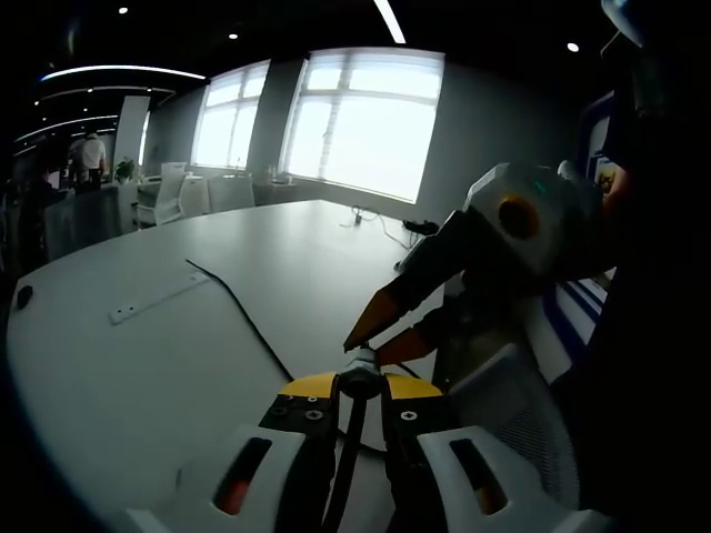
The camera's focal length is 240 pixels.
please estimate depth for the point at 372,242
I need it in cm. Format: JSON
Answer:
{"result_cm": 115.4}
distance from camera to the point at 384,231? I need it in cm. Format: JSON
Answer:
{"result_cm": 144.2}
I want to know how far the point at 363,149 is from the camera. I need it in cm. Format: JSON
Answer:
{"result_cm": 234.4}
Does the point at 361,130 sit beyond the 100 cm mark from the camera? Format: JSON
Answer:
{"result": true}
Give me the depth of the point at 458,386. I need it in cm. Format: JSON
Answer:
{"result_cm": 32.3}
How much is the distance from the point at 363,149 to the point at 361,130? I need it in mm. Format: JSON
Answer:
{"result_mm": 231}
